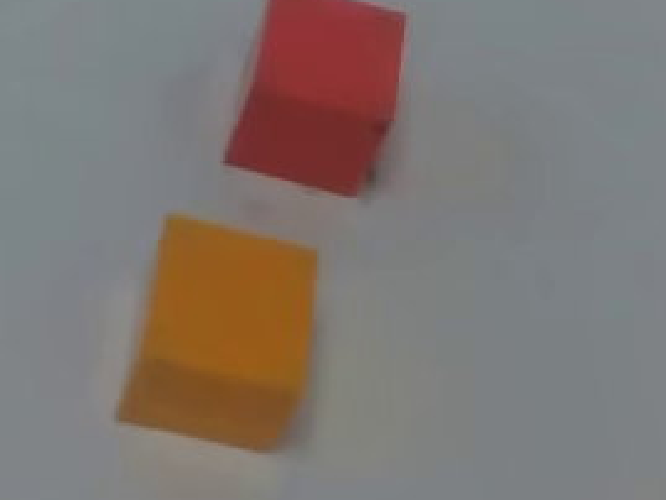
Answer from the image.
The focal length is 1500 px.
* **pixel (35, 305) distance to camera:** 15.4 inches.
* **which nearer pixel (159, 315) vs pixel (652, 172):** Pixel (159, 315).
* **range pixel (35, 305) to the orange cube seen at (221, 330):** 2.4 inches.
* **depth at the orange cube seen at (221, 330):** 14.1 inches.
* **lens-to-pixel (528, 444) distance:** 16.2 inches.
